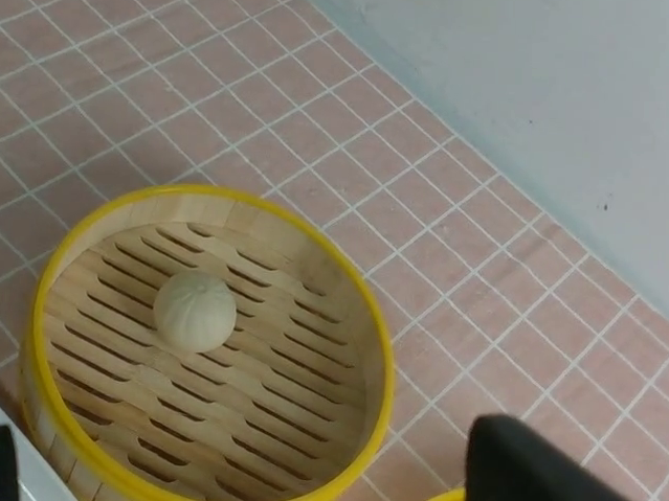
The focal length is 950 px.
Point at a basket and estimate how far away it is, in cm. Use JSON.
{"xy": [205, 445], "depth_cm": 56.8}
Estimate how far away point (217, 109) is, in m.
0.774
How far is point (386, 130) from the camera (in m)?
0.807
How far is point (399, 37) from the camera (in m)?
0.813
